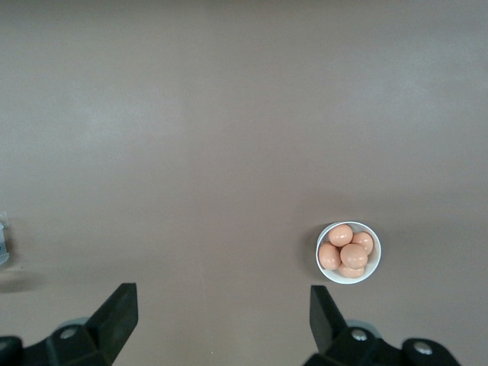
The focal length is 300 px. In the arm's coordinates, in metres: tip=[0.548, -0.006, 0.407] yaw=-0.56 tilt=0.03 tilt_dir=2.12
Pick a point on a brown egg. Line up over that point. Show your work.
Brown egg: pixel (329, 258)
Where the gripper would land: (243, 193)
Error right in the picture ~ 0.154 m
Error up in the picture ~ -0.114 m
Picture right, in the arm's axes = (cos(yaw), sin(yaw)) = (cos(-0.56), sin(-0.56)) = (0.847, -0.531)
Picture up, in the arm's axes = (-sin(yaw), cos(yaw)) = (0.531, 0.847)
Move = error right * picture right + error up * picture up = 0.154 * (0.847, -0.531) + (-0.114) * (0.531, 0.847) = (0.070, -0.178) m
New position = tip + move = (0.548, -0.006) + (0.070, -0.178) = (0.618, -0.184) m
Distance to move = sqrt(0.070**2 + (-0.178)**2) = 0.191 m
Already lined up (within 0.02 m)? 0.191 >= 0.02, so no
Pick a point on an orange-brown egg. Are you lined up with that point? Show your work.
Orange-brown egg: pixel (341, 234)
Where the gripper would land: (243, 193)
Error right in the picture ~ 0.174 m
Error up in the picture ~ -0.070 m
Picture right, in the arm's axes = (cos(yaw), sin(yaw)) = (cos(-0.56), sin(-0.56)) = (0.847, -0.531)
Picture up, in the arm's axes = (-sin(yaw), cos(yaw)) = (0.531, 0.847)
Move = error right * picture right + error up * picture up = 0.174 * (0.847, -0.531) + (-0.070) * (0.531, 0.847) = (0.110, -0.152) m
New position = tip + move = (0.548, -0.006) + (0.110, -0.152) = (0.658, -0.158) m
Distance to move = sqrt(0.110**2 + (-0.152)**2) = 0.188 m
Lined up (within 0.02 m)? 0.188 >= 0.02, so no
